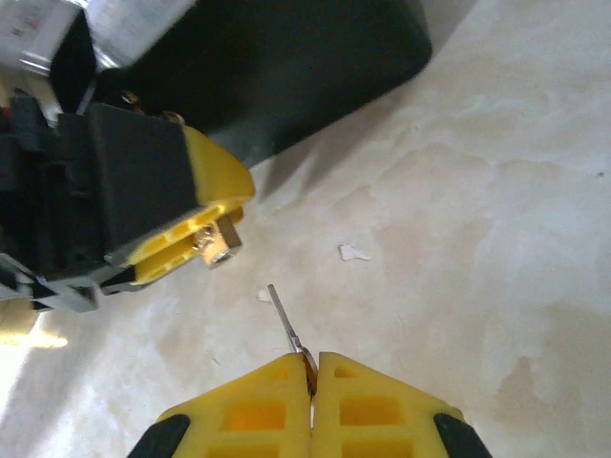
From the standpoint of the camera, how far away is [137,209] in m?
0.132

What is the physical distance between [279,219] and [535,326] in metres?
0.123

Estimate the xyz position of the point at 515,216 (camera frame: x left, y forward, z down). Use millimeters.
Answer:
(-68, 121, -5)

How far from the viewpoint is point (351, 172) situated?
0.568 feet

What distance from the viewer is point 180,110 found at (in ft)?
0.595

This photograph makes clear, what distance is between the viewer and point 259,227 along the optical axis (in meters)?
0.204

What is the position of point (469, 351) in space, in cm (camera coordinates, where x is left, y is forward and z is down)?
(-5.1, 11.6, 3.7)

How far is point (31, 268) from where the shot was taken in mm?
123

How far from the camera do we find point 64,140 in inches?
5.33

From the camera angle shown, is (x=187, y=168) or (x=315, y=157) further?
(x=315, y=157)

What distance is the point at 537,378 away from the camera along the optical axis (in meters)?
0.103

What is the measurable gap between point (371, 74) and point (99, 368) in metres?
0.267

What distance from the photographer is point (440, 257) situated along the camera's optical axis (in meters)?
0.133

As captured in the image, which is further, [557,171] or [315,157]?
[315,157]

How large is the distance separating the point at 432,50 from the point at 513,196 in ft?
0.267

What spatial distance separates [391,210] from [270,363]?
8.9 cm

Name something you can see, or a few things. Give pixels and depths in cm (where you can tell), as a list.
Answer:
- key (284, 316)
- padlock (218, 243): 16.2 cm

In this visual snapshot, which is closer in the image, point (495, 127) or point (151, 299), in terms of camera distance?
point (495, 127)
